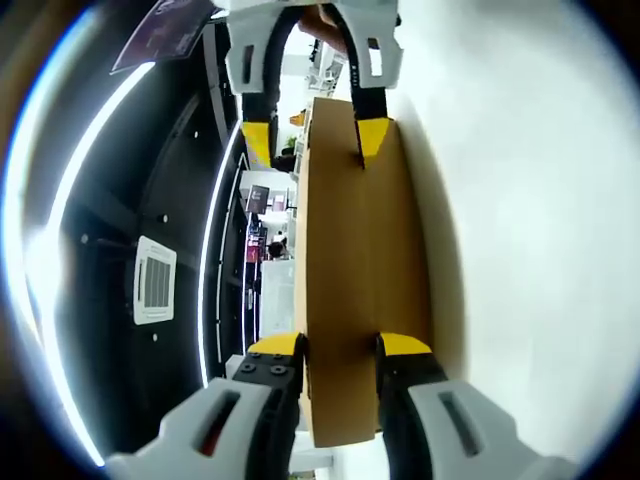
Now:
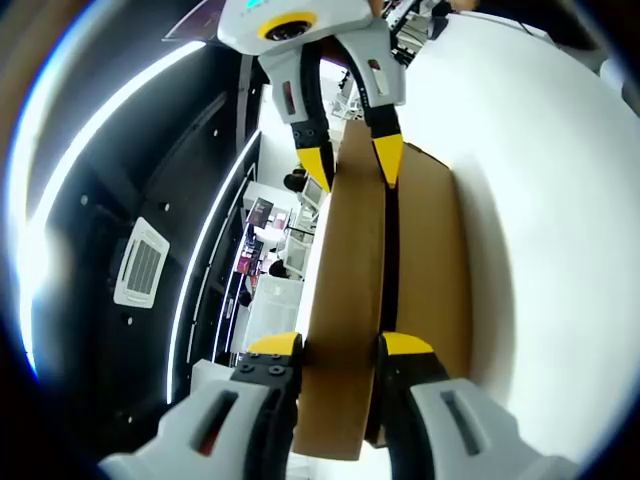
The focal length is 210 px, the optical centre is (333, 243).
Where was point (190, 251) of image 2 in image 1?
[198, 254]
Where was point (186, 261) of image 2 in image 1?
[197, 264]
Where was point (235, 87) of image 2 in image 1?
[206, 86]
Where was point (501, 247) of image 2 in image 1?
[450, 206]
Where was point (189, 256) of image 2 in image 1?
[198, 259]
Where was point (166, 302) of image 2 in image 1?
[186, 309]
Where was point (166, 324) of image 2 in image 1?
[191, 330]
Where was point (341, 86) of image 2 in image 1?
[312, 59]
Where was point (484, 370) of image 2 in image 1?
[442, 360]
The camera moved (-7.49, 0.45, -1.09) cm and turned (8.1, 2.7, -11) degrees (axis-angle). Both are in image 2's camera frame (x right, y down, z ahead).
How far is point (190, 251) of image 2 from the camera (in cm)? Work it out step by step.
In image 1: (198, 254)
Lens distortion: too large to triangulate
Depth ≈ 315.5 cm
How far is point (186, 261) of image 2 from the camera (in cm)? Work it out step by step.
In image 1: (197, 264)
Lens distortion: too large to triangulate
Depth ≈ 306.8 cm
